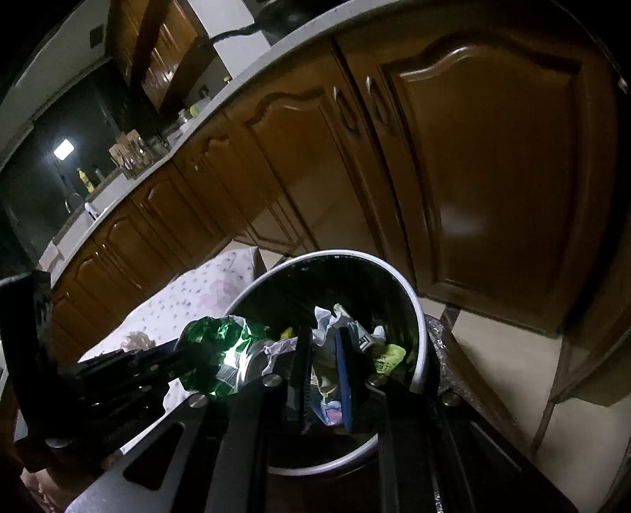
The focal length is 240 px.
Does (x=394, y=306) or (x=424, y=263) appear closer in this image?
(x=394, y=306)

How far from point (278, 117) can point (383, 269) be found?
1.655 ft

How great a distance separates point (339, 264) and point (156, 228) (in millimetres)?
1477

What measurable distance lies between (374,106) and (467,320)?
1.934 feet

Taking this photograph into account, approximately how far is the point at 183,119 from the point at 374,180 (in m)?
1.471

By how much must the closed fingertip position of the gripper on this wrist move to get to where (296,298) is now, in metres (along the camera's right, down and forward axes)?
(-0.030, -0.006, 0.142)

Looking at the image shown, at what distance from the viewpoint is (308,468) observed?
0.110m

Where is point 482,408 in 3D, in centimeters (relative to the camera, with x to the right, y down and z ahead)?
(27.3, 23.3, 30.0)

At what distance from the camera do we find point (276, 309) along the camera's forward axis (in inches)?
10.67

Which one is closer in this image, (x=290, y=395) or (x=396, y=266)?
(x=290, y=395)

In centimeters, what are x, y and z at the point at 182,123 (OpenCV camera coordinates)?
(-92.3, -98.0, 119.2)

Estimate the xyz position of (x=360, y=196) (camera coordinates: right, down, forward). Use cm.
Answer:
(9.1, -18.0, 56.0)

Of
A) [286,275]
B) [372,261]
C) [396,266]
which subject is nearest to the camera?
[372,261]

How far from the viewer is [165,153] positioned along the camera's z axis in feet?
4.617

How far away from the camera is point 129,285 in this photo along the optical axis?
118.3cm

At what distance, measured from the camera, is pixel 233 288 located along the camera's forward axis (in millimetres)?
350

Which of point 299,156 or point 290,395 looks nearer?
point 290,395

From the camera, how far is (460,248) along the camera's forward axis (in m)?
0.472

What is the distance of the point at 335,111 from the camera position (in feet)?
1.331

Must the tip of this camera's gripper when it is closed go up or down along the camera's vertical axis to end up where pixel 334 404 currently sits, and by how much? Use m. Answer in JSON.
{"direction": "down", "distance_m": 0.043}

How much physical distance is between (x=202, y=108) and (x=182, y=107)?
99.6 centimetres

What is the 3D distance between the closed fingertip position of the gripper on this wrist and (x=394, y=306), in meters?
0.111

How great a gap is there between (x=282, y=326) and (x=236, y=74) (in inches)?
44.92

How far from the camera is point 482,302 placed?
53.6 centimetres

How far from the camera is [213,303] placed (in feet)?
1.054

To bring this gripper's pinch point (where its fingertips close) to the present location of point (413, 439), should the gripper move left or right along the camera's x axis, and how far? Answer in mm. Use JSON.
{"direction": "right", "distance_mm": 23}

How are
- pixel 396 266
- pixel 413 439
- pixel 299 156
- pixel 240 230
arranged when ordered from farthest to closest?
pixel 240 230, pixel 396 266, pixel 299 156, pixel 413 439
